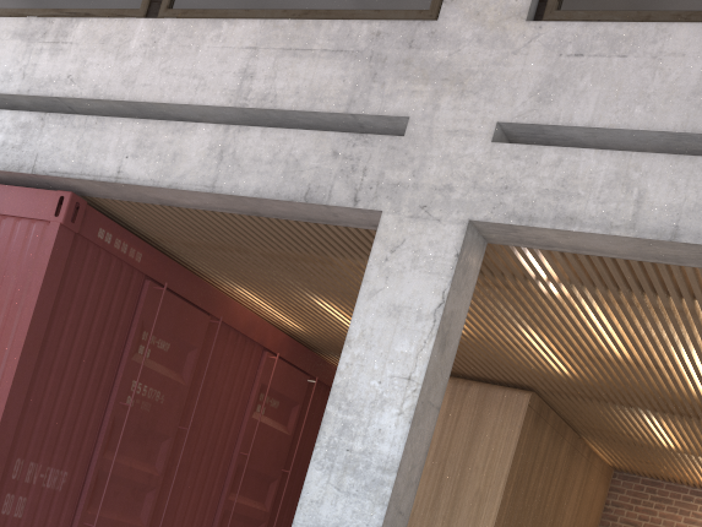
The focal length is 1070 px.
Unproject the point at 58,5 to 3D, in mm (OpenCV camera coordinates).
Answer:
(-2097, -1802, 8137)

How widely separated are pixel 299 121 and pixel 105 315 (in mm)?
2177

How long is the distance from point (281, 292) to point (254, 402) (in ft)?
4.47

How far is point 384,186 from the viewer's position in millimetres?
6316

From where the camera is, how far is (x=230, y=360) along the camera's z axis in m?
9.47

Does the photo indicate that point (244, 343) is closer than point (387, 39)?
No

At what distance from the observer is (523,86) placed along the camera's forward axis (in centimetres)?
617

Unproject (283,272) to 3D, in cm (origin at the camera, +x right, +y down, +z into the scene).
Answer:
(-51, 7, 825)

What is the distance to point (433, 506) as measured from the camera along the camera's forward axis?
31.5ft

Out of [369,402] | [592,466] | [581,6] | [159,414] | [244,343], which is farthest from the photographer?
[592,466]

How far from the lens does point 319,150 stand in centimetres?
659

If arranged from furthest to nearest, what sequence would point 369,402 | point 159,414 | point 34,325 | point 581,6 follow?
point 159,414 > point 34,325 > point 581,6 > point 369,402

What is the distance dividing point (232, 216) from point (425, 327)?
1.89 meters

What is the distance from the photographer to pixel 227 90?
23.1 ft

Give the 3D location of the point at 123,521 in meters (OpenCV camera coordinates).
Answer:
(-1.81, 2.01, 8.27)

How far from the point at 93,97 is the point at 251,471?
3.90 metres

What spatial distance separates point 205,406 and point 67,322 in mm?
1913

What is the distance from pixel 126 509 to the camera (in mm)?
8345

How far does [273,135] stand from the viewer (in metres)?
6.77

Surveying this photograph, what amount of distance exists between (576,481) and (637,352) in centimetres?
422

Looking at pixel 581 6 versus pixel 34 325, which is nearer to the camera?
pixel 581 6

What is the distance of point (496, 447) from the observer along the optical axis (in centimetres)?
956

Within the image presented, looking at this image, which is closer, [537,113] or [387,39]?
[537,113]
